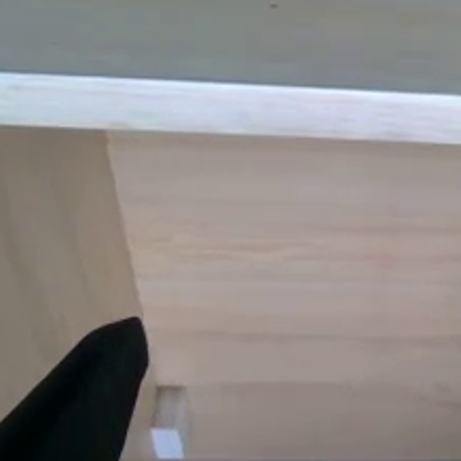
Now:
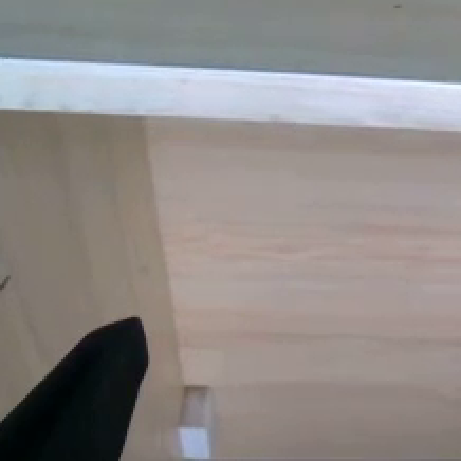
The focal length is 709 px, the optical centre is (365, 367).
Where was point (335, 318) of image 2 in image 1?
[305, 318]
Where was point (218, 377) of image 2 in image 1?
[191, 377]
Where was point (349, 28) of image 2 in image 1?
[199, 32]
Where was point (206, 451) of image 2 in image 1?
[179, 452]
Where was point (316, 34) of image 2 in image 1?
[159, 39]
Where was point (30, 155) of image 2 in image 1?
out of view
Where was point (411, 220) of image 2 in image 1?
[377, 220]
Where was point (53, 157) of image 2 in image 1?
out of view
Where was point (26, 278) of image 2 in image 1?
out of view
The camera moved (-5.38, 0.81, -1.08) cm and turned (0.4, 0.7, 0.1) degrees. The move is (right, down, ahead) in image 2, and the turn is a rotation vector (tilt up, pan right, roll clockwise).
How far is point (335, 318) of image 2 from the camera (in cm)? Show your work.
In image 1: (305, 318)
Lens distortion: small
Corrected for the turn = (305, 318) rotated by (-0.4, -0.7, -0.1) degrees = (296, 323)
Shift in x = 296 - 335 = -39 px
Pixels from centre = 296 - 365 = -69 px
Depth = (focal length * move right - pixels from centre * move ahead) / shift = (709 * (-5.38) - (-69) * (-1.08)) / (-39) = (-3814.42 - 74.52) / (-39) = -3888.94 / (-39) = 99.7 cm
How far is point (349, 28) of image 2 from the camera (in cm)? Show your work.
In image 1: (199, 32)
Lens distortion: small
Corrected for the turn = (199, 32) rotated by (-0.4, -0.7, -0.1) degrees = (190, 37)
Shift in x = 190 - 349 = -159 px
Pixels from centre = 190 - 365 = -175 px
Depth = (focal length * move right - pixels from centre * move ahead) / shift = (709 * (-5.38) - (-175) * (-1.08)) / (-159) = (-3814.42 - 189) / (-159) = -4003.42 / (-159) = 25.2 cm
